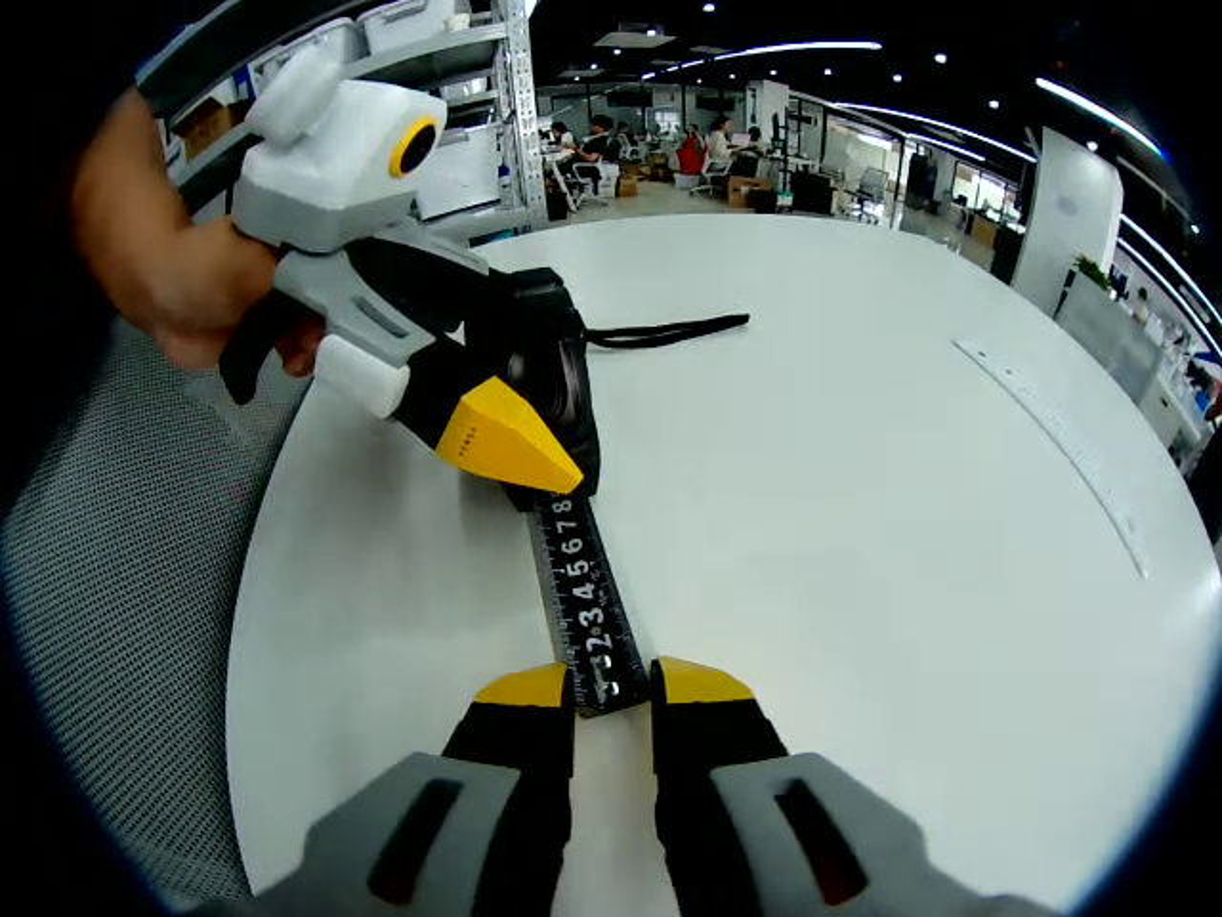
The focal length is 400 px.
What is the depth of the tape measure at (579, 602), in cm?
13.0
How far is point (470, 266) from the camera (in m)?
0.169
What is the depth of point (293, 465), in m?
0.205
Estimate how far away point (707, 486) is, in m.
0.175
